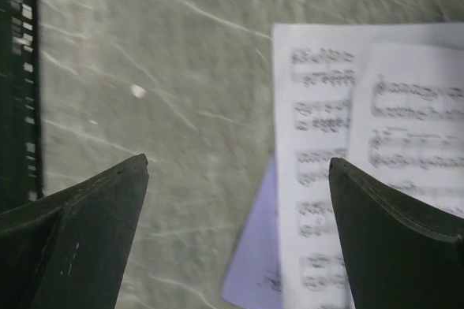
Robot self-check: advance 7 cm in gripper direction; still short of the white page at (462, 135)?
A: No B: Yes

B: Yes

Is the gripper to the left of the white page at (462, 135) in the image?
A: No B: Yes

B: Yes

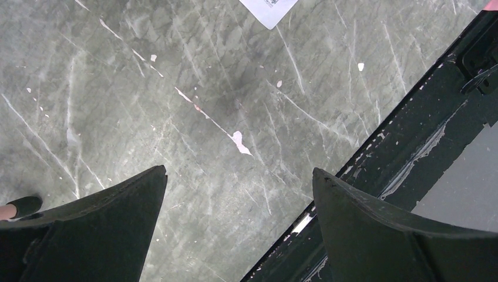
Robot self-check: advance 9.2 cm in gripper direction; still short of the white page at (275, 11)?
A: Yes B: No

A: Yes

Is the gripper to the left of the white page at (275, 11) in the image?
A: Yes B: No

A: Yes

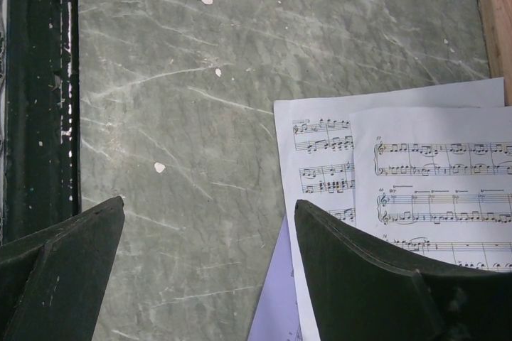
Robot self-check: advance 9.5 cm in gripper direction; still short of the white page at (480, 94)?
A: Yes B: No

A: Yes

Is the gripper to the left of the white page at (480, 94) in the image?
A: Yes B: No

A: Yes

